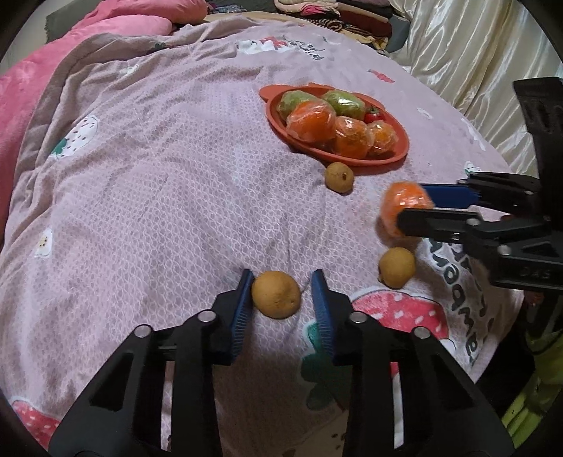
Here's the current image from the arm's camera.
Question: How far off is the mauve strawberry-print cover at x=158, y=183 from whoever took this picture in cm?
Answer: It's about 13.5 cm away.

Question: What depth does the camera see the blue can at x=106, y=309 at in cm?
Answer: I can't answer that: there isn't a blue can in the photo.

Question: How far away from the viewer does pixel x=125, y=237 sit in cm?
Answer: Roughly 10.7 cm.

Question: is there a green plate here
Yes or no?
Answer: No.

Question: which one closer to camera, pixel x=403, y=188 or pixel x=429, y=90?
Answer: Pixel x=403, y=188 is closer.

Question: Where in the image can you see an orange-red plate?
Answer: x=274, y=121

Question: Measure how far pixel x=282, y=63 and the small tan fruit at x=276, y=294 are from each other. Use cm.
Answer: I'd say 32.6 cm.

